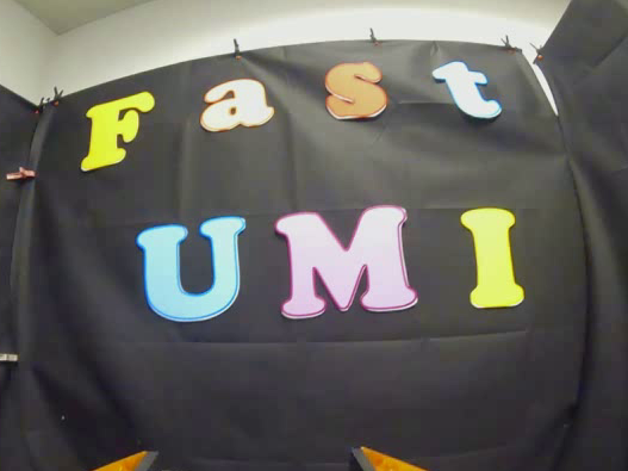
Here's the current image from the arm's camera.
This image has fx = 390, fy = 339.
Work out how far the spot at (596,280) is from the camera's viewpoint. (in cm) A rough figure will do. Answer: 84
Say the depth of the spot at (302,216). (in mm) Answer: 1056
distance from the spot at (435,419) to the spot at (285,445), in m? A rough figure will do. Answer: 0.38
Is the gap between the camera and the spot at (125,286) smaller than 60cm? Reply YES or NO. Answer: NO.
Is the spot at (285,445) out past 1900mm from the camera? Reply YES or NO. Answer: NO.
